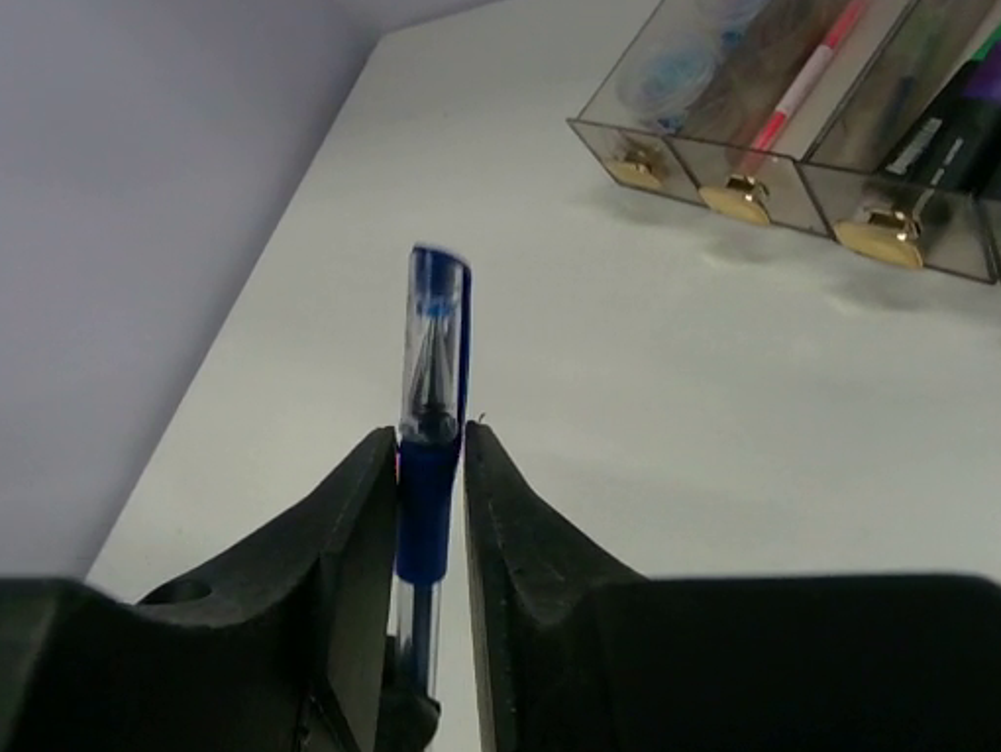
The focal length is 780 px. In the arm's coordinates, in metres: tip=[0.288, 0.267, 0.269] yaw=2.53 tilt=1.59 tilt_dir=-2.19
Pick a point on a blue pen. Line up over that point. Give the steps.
Blue pen: at (438, 309)
Spot straight below the gripper: (829, 725)
Gap right in the image ≈ 0.019 m (measured in the arm's xy plane; from this camera angle, the point appears left of the landing spot)
Gap up in the image ≈ 0.010 m
Image right, in the arm's axes = (cos(yaw), sin(yaw)) = (cos(2.53), sin(2.53)) = (-0.819, 0.574)
Image up, in the arm's axes = (-sin(yaw), cos(yaw)) = (-0.574, -0.819)
Move = gap right × image right + gap up × image up = 0.019 × (-0.819, 0.574) + 0.010 × (-0.574, -0.819) = (-0.021, 0.003) m
New position = tip + move = (0.288, 0.267) + (-0.021, 0.003) = (0.267, 0.270) m
Length of the move = √((-0.021)² + 0.003²) = 0.021 m
Already lined up (within 0.02 m)? 0.021 ≥ 0.02, so no
